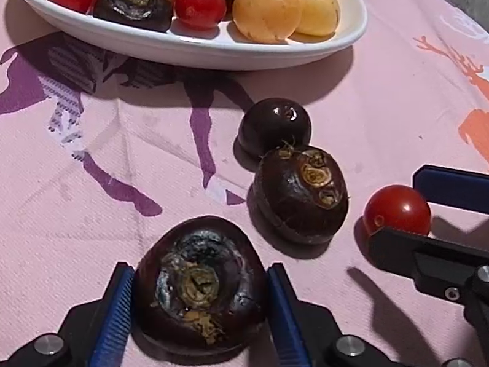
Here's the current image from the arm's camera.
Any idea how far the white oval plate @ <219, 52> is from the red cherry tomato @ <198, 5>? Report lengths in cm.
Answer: 5.5 cm
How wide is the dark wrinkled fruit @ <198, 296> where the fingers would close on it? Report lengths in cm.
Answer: 4.0 cm
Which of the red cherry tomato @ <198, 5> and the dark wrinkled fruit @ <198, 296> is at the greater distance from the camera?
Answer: the red cherry tomato
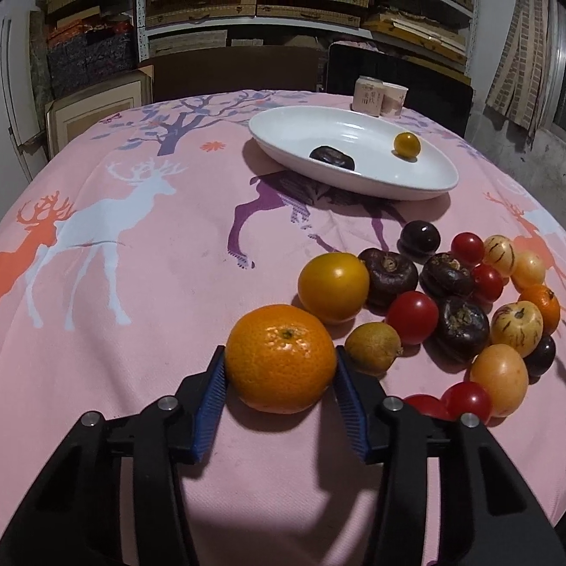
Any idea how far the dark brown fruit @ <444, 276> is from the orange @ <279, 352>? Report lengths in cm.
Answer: 12.8 cm
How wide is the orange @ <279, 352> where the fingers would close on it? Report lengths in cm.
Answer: 4.5 cm
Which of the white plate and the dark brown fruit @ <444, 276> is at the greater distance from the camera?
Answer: the white plate
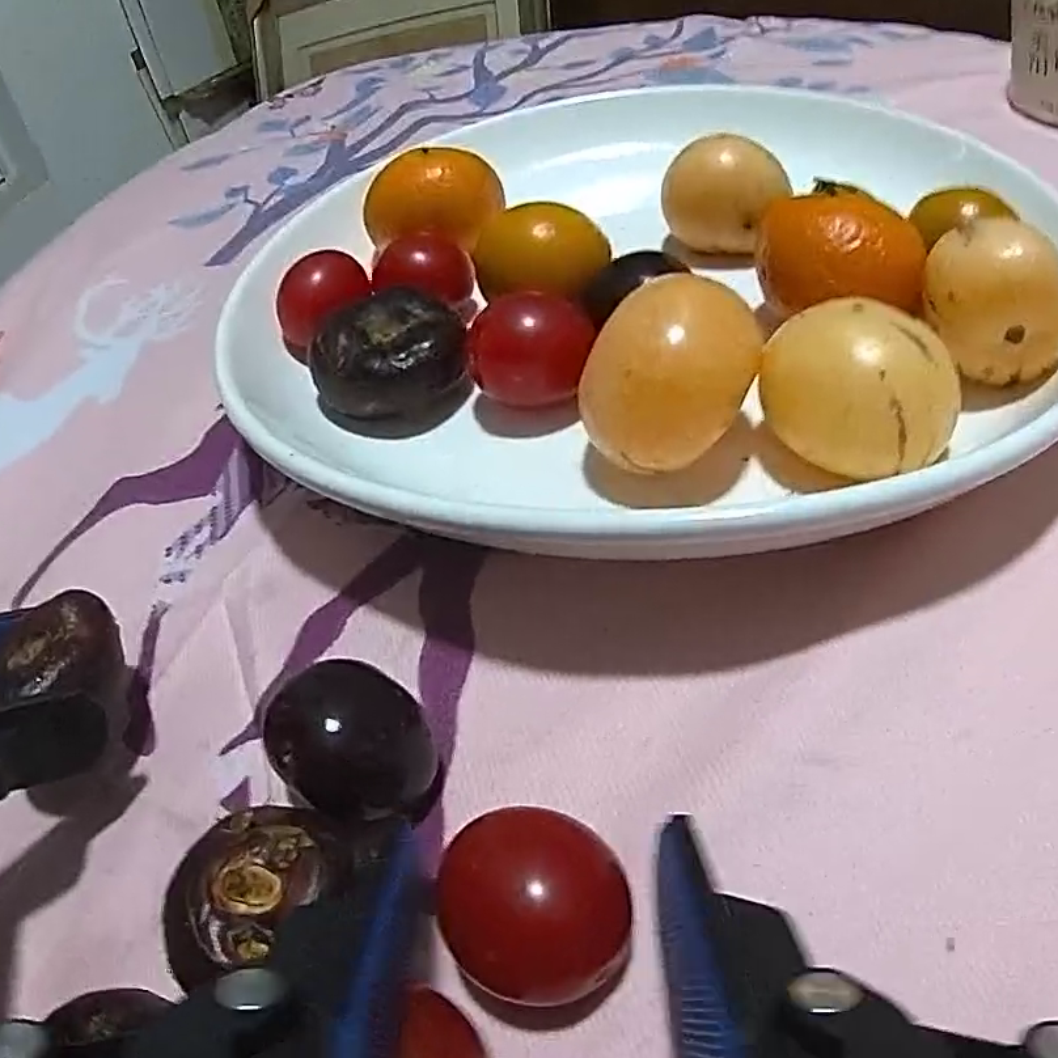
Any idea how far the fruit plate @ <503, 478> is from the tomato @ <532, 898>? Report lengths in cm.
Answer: 10.6 cm
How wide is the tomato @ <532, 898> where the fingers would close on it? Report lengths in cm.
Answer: 2.8 cm
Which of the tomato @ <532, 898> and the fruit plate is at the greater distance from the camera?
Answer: the fruit plate
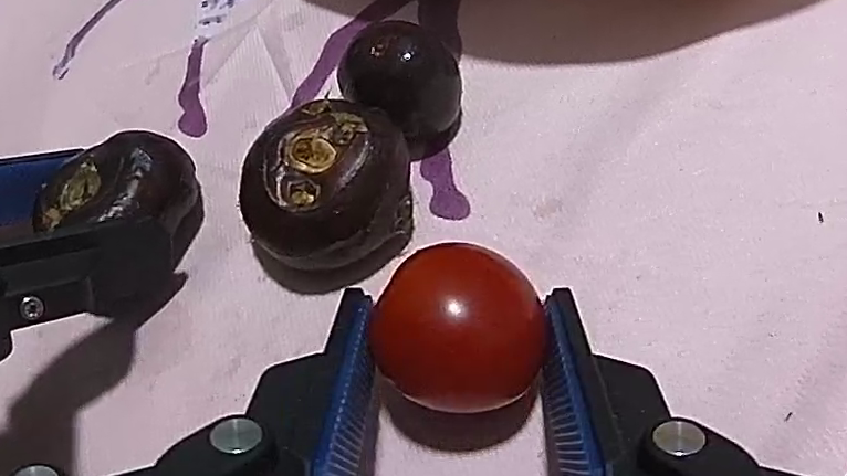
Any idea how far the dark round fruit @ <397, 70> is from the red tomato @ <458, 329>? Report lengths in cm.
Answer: 7.3 cm
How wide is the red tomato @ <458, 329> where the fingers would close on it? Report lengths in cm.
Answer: 2.9 cm
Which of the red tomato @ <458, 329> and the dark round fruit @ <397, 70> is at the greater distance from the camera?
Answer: the dark round fruit
